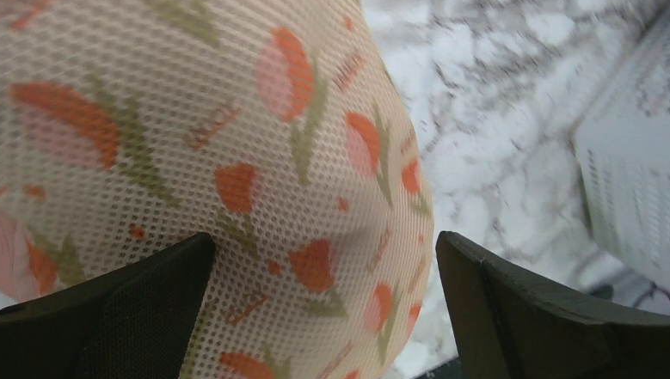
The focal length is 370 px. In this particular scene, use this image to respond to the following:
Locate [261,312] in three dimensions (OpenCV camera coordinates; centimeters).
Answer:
(-2.8, 4.6, 14.1)

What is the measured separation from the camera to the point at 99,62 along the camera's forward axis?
0.104 metres

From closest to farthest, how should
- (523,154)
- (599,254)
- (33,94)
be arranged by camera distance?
(33,94)
(523,154)
(599,254)

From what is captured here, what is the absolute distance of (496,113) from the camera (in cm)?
28.6

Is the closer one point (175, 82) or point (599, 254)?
point (175, 82)

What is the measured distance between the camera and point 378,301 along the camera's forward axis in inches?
6.70

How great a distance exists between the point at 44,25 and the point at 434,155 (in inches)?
8.48

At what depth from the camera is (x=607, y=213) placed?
1.266 ft

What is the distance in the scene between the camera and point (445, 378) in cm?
33.3

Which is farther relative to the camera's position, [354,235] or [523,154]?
[523,154]

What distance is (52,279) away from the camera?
0.117 meters

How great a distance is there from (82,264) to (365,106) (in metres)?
0.112

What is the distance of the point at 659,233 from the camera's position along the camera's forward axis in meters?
0.333

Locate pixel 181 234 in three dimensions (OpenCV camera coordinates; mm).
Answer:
(-52, 15, 127)

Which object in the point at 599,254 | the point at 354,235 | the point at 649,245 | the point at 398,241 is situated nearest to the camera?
the point at 354,235

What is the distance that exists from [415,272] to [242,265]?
99mm

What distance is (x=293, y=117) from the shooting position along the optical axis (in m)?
0.127

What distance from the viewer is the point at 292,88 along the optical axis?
4.93 inches

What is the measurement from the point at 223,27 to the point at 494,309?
0.111m

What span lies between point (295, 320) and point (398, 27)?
0.169m

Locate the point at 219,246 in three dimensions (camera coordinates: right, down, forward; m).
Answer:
(-0.040, 0.020, 0.131)

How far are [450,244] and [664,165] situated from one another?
265 mm

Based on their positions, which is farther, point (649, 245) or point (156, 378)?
point (649, 245)
